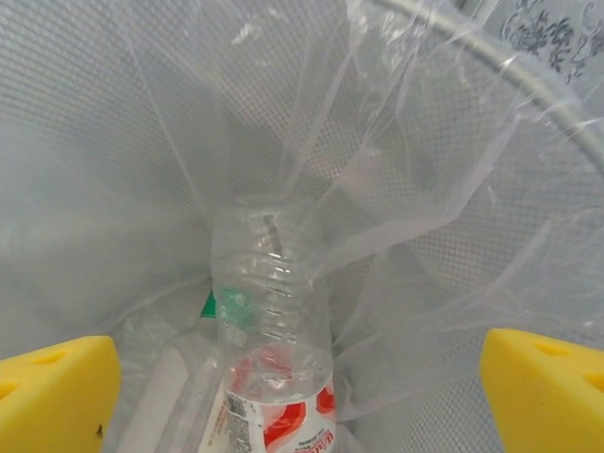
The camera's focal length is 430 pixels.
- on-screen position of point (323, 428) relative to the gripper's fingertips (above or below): below
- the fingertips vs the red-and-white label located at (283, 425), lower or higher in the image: higher
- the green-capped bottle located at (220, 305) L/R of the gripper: left
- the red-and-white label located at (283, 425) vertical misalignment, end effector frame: 146 mm down
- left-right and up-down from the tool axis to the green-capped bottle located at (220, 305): 43 mm to the left, then 90 mm down
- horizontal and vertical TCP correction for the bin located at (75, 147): 95 mm to the left, then 11 mm up
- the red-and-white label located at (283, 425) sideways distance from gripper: 7 mm to the left
